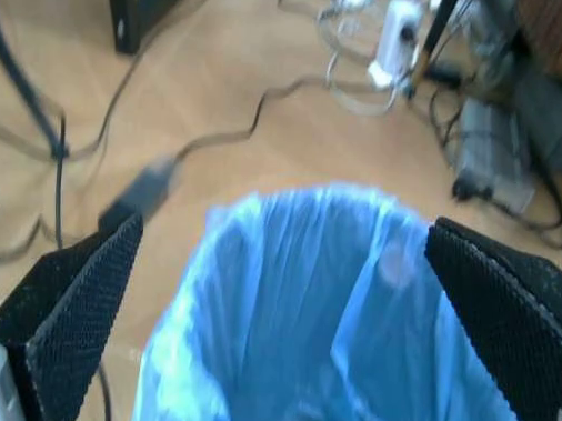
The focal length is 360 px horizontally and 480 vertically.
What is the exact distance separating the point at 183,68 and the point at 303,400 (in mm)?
764

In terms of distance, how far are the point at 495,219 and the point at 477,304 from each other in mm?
750

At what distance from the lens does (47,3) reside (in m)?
1.114

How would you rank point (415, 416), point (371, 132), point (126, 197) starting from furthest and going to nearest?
point (371, 132) > point (126, 197) > point (415, 416)

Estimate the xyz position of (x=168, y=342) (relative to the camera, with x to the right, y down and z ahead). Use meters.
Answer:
(-0.066, 0.058, 0.205)

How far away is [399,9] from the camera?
3.180 ft

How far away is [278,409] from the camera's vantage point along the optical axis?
418 mm

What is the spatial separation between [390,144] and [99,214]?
63.9 cm

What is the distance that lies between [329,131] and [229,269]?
0.625 meters

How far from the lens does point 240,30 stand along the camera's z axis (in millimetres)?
1165

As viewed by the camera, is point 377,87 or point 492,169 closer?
point 492,169

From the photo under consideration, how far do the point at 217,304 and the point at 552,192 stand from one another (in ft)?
2.792

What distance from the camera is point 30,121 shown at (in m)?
0.736

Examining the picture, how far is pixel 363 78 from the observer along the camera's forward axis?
1060mm

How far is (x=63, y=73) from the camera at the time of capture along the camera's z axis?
873mm

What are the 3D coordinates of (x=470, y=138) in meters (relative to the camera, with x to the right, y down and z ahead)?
(0.421, -0.120, 0.831)

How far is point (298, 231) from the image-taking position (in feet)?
1.036

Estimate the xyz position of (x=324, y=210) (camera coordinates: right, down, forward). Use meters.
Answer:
(0.038, 0.000, 0.313)

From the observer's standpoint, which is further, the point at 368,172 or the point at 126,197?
the point at 368,172

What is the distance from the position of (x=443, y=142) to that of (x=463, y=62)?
1.364 feet

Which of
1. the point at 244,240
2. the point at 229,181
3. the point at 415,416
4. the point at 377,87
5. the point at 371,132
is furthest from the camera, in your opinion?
the point at 377,87

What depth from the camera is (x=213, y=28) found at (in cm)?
114.9

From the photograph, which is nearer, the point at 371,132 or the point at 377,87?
the point at 371,132
